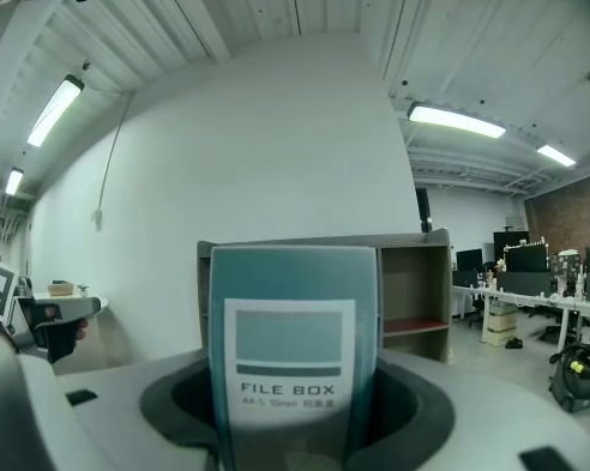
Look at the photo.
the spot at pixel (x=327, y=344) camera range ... 0.069 meters
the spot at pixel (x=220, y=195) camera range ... 0.782 meters
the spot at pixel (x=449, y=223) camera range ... 3.047 meters
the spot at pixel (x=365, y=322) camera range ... 0.071 meters
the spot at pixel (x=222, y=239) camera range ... 0.745 meters
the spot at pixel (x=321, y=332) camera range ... 0.070 meters
